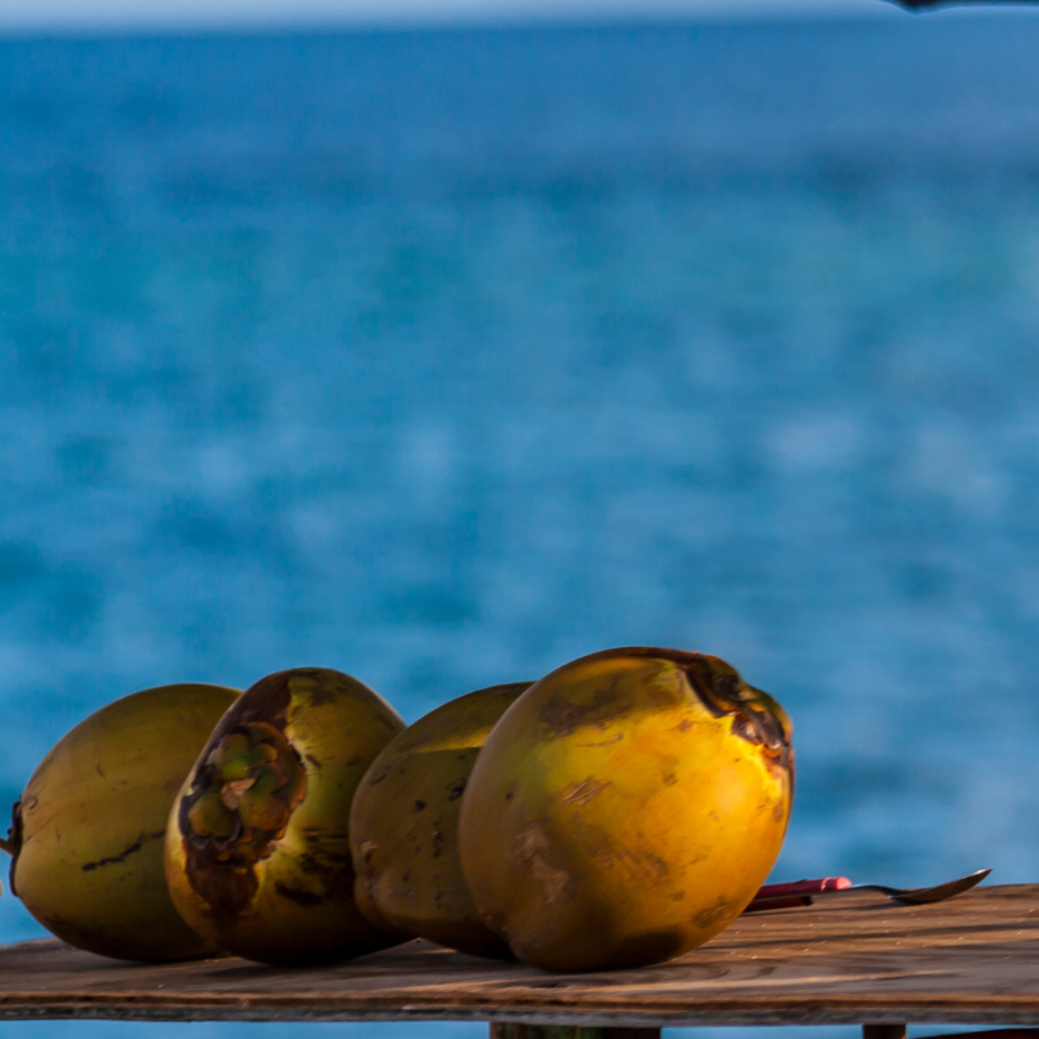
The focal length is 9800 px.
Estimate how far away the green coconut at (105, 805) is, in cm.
546.0
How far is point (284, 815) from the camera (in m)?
5.380
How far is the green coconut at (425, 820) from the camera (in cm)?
533.7
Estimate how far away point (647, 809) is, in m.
5.267
